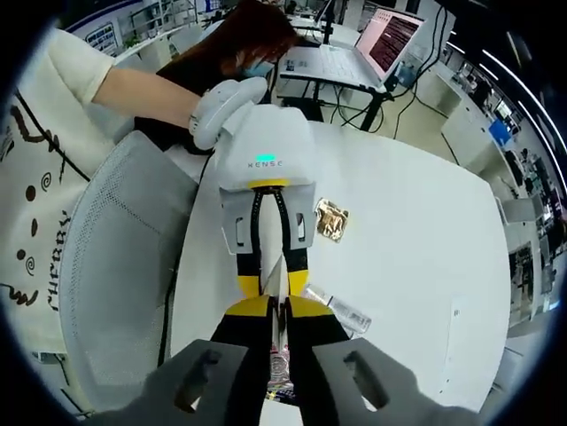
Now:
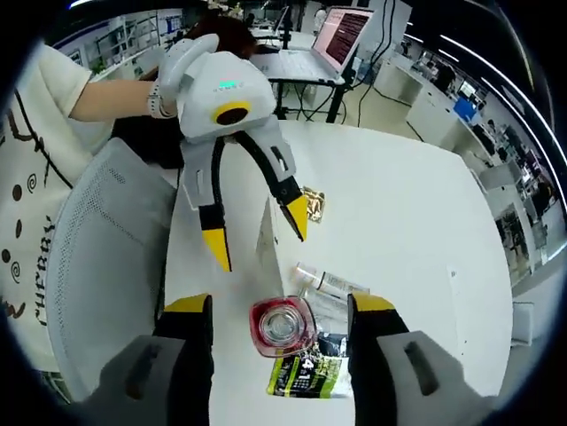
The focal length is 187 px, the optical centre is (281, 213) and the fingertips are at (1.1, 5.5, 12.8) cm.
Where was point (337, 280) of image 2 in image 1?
[342, 306]
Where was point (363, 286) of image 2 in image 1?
[366, 315]
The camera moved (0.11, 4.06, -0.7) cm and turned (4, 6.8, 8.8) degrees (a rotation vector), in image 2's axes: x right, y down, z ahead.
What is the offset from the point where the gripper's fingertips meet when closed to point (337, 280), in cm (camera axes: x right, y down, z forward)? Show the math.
Same point in image 1: (342, 306)
Lens distortion: too large to triangulate
Estimated depth ≈ 24.4 cm
Right of the camera ≈ 7.9 cm
Down from the camera ≈ 9.6 cm
From the fingertips = (right, down, depth) - fingertips = (7.9, 9.6, 24.4) - (1.1, 5.5, 12.8) = (6.8, 4.1, 11.6) cm
Would the fingertips close on that exact spot? no
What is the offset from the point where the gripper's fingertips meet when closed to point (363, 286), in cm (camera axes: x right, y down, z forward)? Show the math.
Same point in image 1: (366, 315)
Lens distortion: too large to triangulate
Estimated depth ≈ 26.9 cm
Right of the camera ≈ 13.6 cm
Down from the camera ≈ 12.0 cm
From the fingertips = (right, down, depth) - fingertips = (13.6, 12.0, 26.9) - (1.1, 5.5, 12.8) = (12.5, 6.5, 14.1) cm
Would the fingertips close on that exact spot? no
